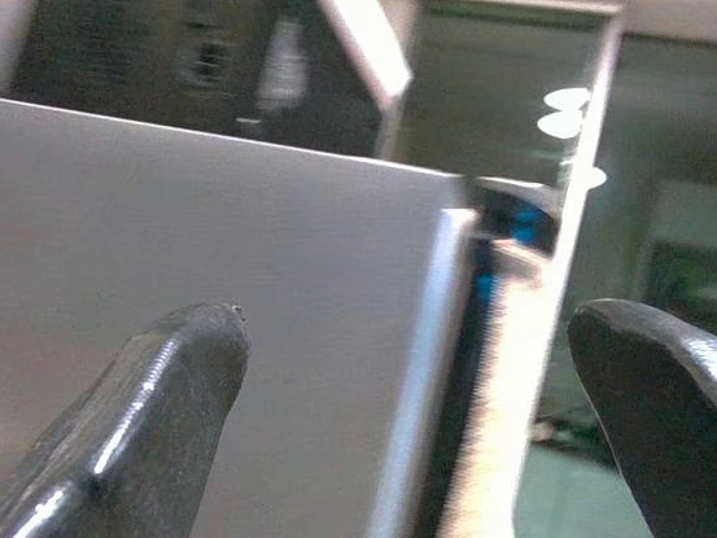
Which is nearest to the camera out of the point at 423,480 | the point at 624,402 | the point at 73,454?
the point at 73,454

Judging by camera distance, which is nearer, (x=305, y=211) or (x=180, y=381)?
(x=180, y=381)

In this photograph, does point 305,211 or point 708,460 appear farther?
point 305,211

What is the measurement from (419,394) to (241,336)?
4.79 inches

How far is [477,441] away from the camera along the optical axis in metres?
0.20

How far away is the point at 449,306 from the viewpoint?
209mm

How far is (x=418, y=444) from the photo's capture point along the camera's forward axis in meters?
0.20

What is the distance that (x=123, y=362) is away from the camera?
72mm

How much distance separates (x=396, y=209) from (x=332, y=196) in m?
0.03

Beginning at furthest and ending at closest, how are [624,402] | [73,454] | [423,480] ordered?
[423,480]
[624,402]
[73,454]

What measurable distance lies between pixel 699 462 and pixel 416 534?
157 millimetres

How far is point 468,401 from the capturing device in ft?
0.67

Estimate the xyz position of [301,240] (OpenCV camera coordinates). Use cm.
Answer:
(-2.3, -1.1, 21.9)

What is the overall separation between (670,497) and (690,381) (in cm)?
1.7

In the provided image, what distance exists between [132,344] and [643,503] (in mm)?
79

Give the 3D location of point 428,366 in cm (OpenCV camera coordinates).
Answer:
(2.7, 3.8, 20.5)

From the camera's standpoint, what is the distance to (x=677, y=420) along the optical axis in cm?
6.9

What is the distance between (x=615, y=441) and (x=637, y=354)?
18mm

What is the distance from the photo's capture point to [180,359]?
7.4 cm

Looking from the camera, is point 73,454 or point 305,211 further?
point 305,211

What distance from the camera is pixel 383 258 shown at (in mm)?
211

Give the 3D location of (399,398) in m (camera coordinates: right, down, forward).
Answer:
(0.016, 0.050, 0.203)

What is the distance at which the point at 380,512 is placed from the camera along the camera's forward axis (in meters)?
0.20
